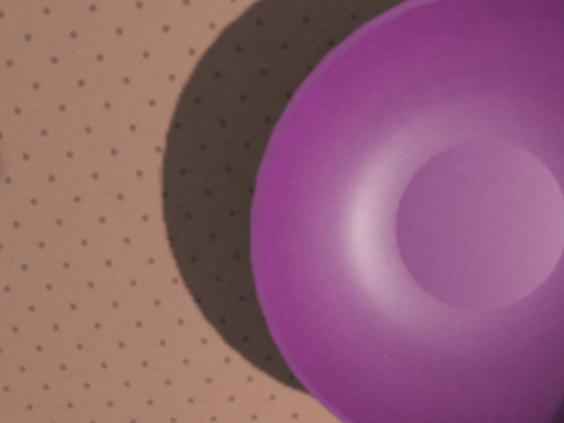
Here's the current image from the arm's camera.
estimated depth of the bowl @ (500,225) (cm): 29.0
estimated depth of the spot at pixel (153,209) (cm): 32.1
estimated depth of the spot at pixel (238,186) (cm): 31.3
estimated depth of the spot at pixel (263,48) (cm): 30.2
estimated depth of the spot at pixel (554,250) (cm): 28.7
